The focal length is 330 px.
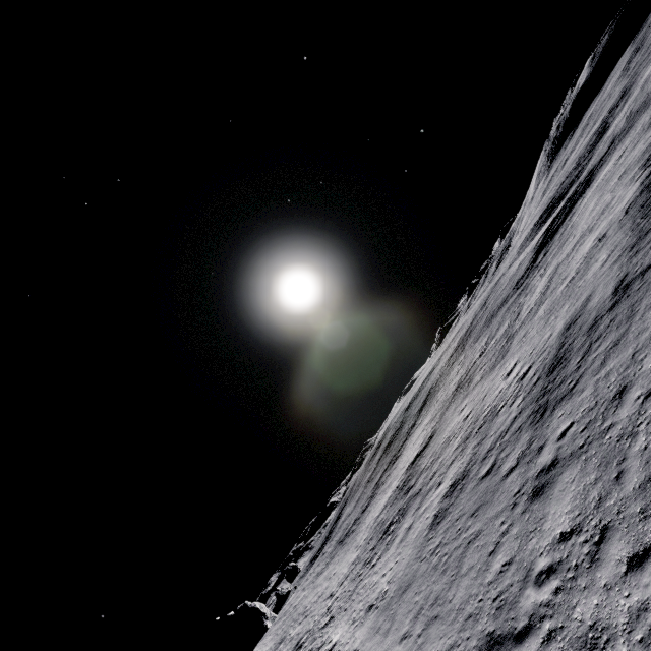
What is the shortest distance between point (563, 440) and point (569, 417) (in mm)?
960

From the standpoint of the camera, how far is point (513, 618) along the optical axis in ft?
24.3

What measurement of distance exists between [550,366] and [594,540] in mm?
9620

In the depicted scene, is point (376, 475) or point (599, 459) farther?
point (376, 475)

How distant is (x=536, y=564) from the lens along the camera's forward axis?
25.7ft

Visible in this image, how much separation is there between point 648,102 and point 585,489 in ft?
133

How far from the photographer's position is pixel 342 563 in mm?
37031

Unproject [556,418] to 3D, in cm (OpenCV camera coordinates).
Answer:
(806, 324, 1134)

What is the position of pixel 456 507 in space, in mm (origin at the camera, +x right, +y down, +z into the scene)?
(6049, 8402, 15062)

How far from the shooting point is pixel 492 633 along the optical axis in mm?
7703

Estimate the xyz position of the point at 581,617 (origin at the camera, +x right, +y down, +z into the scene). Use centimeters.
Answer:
(465, 531, 591)

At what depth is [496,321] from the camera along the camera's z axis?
1423 inches

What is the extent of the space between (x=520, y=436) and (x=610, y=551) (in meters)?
7.48

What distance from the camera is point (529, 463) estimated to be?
441 inches

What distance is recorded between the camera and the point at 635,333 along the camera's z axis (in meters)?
10.0

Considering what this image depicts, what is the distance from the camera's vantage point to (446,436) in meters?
26.9

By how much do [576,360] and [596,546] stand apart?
810 cm

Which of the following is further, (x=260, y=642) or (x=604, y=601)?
(x=260, y=642)

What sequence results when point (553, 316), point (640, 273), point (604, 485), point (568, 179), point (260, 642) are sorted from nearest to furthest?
point (604, 485)
point (640, 273)
point (553, 316)
point (260, 642)
point (568, 179)

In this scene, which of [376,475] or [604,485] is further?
[376,475]

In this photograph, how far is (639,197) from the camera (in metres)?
16.6

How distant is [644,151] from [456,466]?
910 inches

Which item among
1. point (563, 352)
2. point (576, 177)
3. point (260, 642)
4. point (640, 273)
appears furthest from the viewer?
point (576, 177)
